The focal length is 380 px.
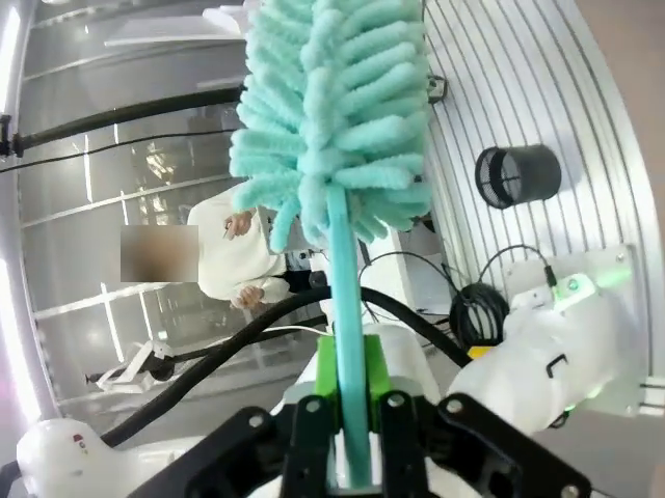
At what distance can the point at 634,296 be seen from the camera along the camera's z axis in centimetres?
35.1

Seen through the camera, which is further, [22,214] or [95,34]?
[95,34]

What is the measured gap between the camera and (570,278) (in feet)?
1.410

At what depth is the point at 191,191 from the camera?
2.495 metres

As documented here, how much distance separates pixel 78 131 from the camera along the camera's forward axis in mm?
339

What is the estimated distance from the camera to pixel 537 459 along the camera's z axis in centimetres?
7.3

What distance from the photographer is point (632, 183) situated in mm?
334

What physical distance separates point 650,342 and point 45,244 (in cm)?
278.7

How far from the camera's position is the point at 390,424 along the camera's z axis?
0.304ft

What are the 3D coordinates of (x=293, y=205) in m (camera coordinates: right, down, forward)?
(-0.016, -0.020, 0.148)

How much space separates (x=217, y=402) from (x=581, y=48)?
2.572 metres

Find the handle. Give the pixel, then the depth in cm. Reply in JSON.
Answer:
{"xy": [348, 352], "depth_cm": 12.0}

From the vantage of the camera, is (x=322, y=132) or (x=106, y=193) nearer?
(x=322, y=132)

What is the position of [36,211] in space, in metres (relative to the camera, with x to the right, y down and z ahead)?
(-1.940, -0.302, 1.896)

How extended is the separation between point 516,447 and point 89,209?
2.634 metres

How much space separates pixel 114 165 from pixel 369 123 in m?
2.614

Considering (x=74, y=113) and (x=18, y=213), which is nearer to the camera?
(x=18, y=213)

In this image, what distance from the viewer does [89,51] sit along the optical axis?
2.151 meters
